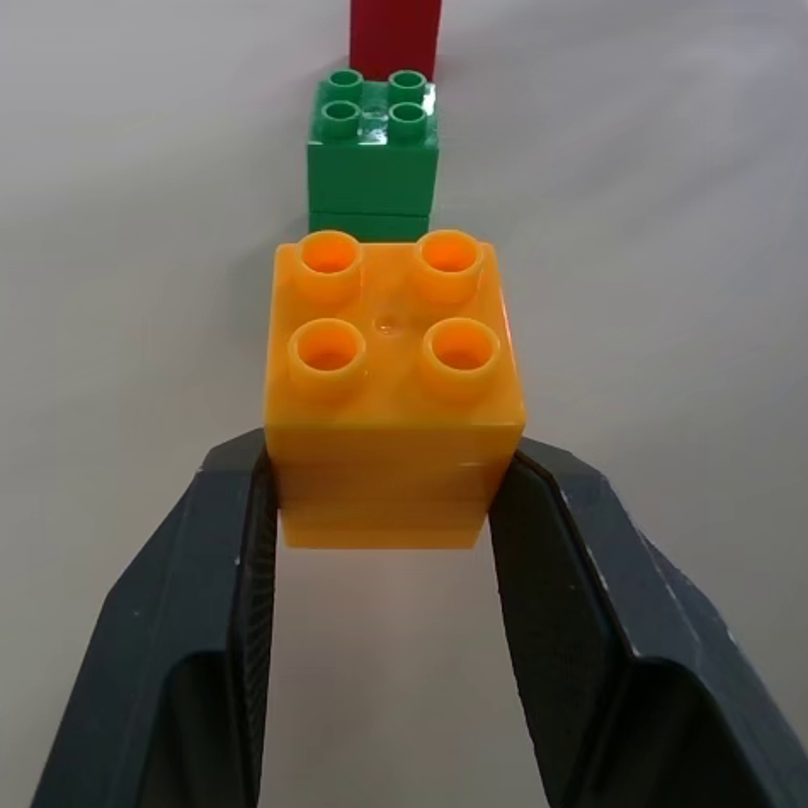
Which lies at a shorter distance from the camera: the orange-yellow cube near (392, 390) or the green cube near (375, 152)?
the orange-yellow cube
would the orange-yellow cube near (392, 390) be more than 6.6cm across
no
